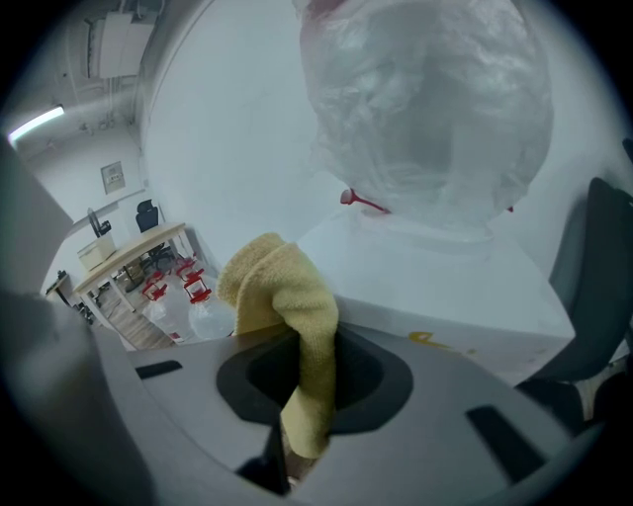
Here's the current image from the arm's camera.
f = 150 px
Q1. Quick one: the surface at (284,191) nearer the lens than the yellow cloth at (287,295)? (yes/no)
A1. no

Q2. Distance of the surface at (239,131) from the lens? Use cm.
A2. That's 38.1cm.

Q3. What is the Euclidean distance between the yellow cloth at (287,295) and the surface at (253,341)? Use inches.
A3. roughly 1.3in

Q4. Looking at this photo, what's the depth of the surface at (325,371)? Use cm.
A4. 8.6cm, roughly.

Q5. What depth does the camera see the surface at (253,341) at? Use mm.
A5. 72mm.

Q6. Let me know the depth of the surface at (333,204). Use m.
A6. Roughly 0.336m from the viewpoint.

